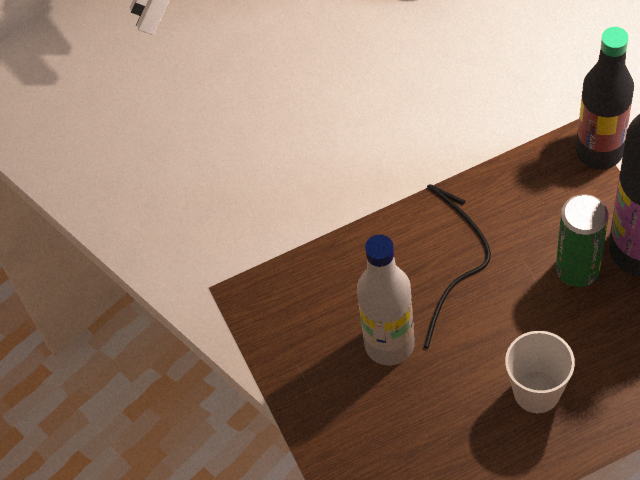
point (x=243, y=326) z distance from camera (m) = 1.80
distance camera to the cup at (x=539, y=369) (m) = 1.73
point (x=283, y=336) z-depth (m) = 1.79
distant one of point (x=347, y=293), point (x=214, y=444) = point (x=214, y=444)
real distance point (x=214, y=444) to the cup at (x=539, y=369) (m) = 0.97
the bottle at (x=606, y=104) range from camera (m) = 1.75
